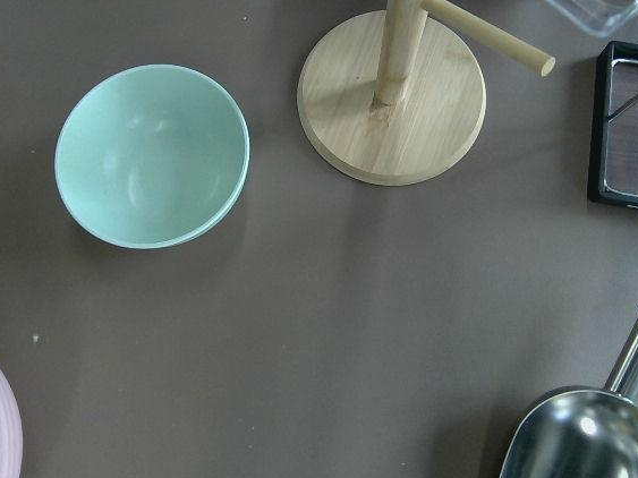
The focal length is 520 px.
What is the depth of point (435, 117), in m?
0.409
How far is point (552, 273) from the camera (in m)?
0.388
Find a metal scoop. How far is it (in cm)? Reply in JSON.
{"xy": [589, 447], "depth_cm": 33.7}
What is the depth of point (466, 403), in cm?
36.6
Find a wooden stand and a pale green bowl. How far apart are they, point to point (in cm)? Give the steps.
Wooden stand: at (391, 96), depth: about 39.9 cm
Pale green bowl: at (153, 154), depth: about 40.7 cm
Gap in the image plane: about 18.9 cm
Depth gap = 40.7 - 39.9 = 0.8 cm
Straight-line distance = sqrt(gap in the image plane^2 + depth gap^2) = sqrt(18.9^2 + 0.8^2) = 18.9 cm
